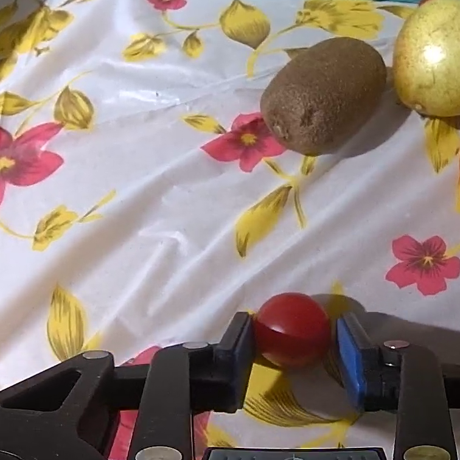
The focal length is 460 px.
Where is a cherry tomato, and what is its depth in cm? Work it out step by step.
Location: (291, 328)
Endpoints: (288, 292), (297, 367)
Size in pixels = sqrt((297 - 288)^2 + (367 - 292)^2) = 76 px
Actual size: about 2.5 cm
Distance from the camera = focal length * actual size / size in pixels = 460 * 2.5 / 76 = 15.1 cm
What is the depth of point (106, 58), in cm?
25.1
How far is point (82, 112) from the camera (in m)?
0.227
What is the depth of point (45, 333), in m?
0.164
